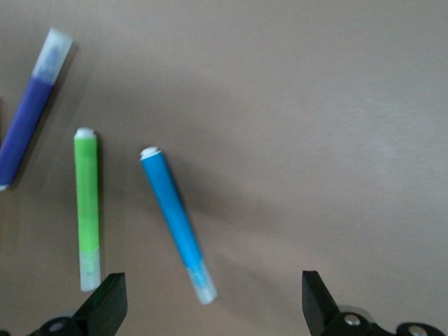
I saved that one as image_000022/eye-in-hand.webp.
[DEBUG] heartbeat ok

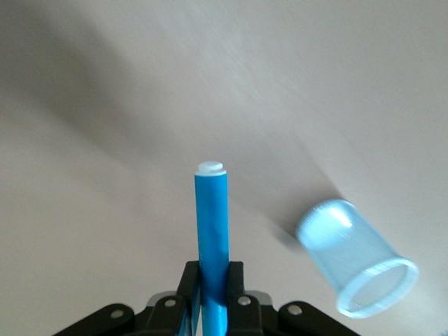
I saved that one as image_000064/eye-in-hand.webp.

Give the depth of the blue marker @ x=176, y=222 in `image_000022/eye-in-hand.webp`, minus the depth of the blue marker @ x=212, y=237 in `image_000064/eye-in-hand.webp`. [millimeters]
90 mm

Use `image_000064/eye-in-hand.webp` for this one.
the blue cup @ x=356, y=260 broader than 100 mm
no

